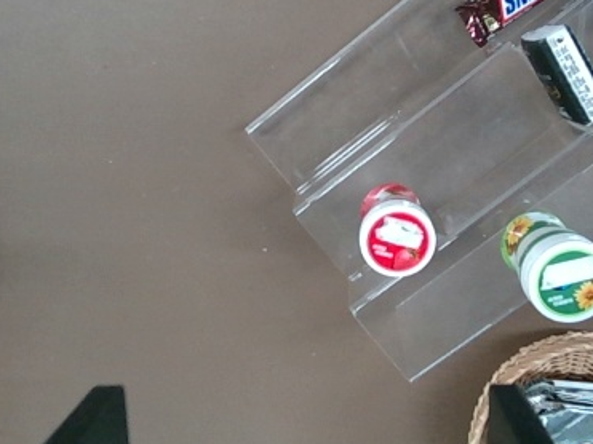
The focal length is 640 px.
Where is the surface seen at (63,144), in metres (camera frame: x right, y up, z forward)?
(-0.220, 0.074, 0.620)

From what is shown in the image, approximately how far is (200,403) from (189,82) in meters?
0.329

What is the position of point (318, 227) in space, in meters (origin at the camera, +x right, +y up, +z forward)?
(0.020, -0.004, 0.546)

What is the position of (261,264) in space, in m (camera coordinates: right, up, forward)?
(-0.034, -0.041, 0.636)

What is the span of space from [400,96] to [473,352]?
273 mm

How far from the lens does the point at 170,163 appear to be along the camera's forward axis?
615 mm

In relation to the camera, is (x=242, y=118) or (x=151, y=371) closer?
(x=242, y=118)

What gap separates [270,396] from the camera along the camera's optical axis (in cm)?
67.4

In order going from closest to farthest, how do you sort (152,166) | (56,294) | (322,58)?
(322,58), (152,166), (56,294)

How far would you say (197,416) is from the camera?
0.687 m

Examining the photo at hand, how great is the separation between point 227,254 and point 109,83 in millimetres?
196

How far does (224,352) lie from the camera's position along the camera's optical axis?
66.5 centimetres

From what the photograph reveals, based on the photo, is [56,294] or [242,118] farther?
[56,294]

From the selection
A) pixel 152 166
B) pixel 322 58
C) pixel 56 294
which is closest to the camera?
pixel 322 58

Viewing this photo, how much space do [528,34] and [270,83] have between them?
0.783ft

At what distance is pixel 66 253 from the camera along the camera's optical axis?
650mm

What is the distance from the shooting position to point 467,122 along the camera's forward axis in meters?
0.578

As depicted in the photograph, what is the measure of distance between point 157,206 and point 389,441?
339 mm

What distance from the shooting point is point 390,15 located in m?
0.556

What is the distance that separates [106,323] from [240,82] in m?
0.280

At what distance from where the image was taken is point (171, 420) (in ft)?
2.265

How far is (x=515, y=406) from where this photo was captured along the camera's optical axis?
126 mm

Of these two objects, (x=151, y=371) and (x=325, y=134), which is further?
(x=151, y=371)
